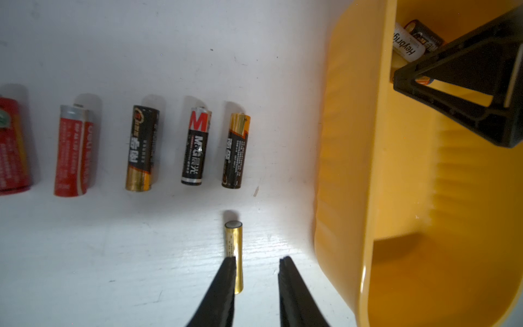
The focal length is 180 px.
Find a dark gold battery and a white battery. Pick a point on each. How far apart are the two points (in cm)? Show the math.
Dark gold battery: pixel (142, 142), depth: about 10.9 cm
White battery: pixel (407, 45), depth: about 15.6 cm
Difference in the image plane: about 21.3 cm
Depth difference = 15.6 - 10.9 = 4.7 cm
Distance = sqrt(difference in the image plane^2 + depth difference^2) = sqrt(21.3^2 + 4.7^2) = 21.8 cm
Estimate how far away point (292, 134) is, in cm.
14.8
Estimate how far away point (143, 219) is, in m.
0.125
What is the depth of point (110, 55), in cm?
11.2
